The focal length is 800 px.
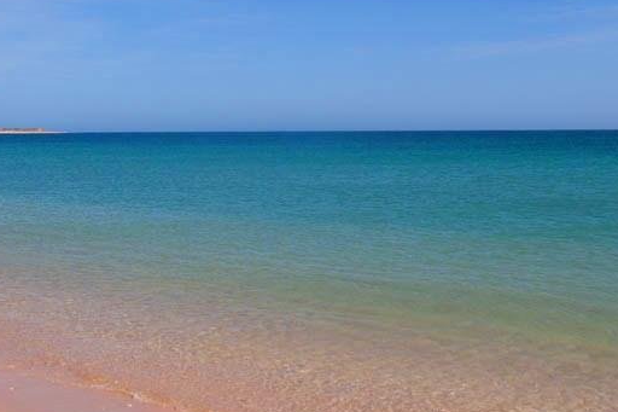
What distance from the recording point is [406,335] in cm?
1080

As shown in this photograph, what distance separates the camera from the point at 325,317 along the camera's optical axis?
1179 cm

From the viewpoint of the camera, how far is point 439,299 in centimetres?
1297

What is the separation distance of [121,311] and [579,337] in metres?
6.62

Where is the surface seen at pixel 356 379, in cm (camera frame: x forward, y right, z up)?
(897, 52, -188)

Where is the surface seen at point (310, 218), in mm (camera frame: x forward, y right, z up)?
(24520, 58, -352)

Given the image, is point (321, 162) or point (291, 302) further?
point (321, 162)

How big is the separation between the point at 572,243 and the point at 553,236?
127 centimetres

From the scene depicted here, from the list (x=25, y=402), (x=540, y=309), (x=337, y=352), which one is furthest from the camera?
(x=540, y=309)

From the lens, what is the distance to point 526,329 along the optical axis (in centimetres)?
1104

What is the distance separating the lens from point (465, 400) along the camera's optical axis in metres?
8.32

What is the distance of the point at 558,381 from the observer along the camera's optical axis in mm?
8901

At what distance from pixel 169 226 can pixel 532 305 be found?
12818 millimetres

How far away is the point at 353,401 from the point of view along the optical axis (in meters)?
8.30

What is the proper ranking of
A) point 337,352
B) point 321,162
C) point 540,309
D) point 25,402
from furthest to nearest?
point 321,162 → point 540,309 → point 337,352 → point 25,402

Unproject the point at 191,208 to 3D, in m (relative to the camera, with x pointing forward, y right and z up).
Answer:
(28.27, -4.10, -0.07)

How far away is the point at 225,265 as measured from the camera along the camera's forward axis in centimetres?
1630

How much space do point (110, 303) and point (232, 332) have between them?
283cm

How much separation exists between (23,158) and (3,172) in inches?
974

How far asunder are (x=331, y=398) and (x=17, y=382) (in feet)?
11.1

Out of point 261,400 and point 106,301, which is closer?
point 261,400

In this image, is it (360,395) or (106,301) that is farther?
(106,301)

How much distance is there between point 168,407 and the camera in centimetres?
814
